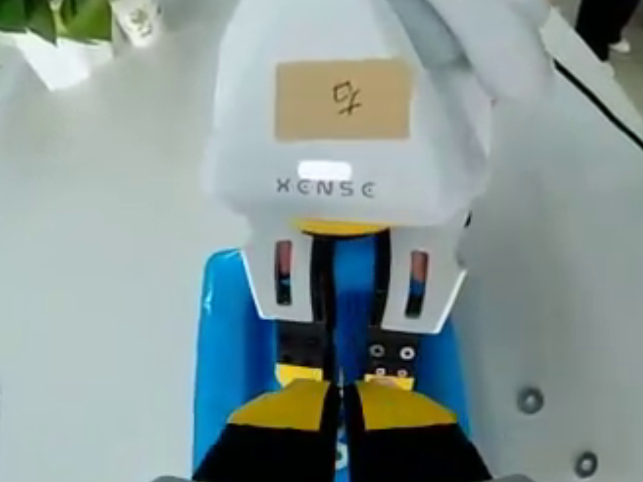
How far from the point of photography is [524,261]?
0.243 meters

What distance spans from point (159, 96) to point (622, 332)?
1.496ft

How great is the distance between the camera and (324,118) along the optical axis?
0.247 feet

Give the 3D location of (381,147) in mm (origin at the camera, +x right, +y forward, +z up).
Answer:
(11, 75, 17)

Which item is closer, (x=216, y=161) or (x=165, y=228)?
(x=216, y=161)

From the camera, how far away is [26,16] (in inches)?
10.89

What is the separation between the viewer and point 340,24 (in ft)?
0.243

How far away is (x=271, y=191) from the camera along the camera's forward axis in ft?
0.266

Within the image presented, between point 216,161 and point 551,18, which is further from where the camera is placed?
point 551,18

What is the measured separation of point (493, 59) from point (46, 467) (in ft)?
1.082

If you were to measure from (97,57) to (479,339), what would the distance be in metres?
0.534

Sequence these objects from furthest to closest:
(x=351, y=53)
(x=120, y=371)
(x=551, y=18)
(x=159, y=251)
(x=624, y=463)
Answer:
(x=551, y=18)
(x=159, y=251)
(x=120, y=371)
(x=624, y=463)
(x=351, y=53)

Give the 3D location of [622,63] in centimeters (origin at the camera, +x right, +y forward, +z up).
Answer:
(134.4, 136.0, 75.6)

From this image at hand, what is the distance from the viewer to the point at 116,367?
9.68 inches

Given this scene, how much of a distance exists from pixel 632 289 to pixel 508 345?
99 millimetres

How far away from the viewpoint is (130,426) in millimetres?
223

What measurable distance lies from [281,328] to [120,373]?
148 mm

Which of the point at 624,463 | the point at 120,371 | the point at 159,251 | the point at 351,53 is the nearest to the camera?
the point at 351,53

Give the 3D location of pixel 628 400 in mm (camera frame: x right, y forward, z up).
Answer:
(178, 182, -101)

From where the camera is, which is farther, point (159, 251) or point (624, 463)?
point (159, 251)

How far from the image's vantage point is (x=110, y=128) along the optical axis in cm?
38.1

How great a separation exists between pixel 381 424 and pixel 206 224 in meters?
0.238

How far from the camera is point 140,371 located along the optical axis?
243 mm
